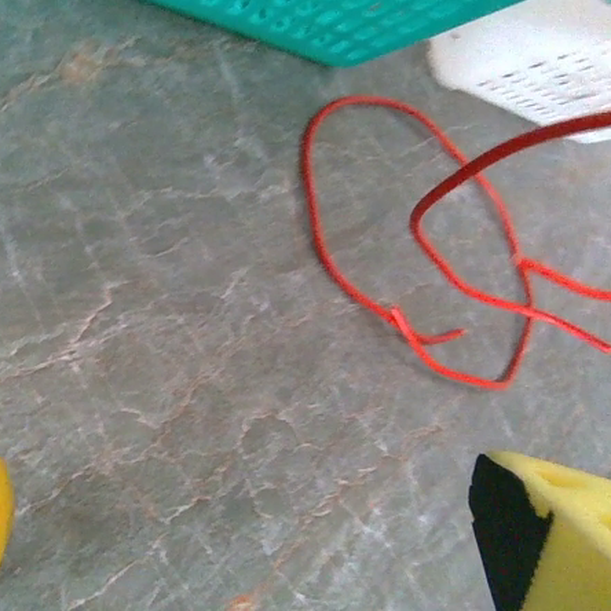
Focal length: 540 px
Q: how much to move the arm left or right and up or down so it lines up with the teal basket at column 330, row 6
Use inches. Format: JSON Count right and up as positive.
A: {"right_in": 1.3, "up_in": 3.0}
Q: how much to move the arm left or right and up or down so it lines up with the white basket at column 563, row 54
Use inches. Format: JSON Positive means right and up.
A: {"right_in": 6.2, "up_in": 2.3}
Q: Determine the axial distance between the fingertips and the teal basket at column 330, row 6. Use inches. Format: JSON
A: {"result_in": 5.8}
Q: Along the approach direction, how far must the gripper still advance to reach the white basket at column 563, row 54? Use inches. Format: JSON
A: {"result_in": 8.5}
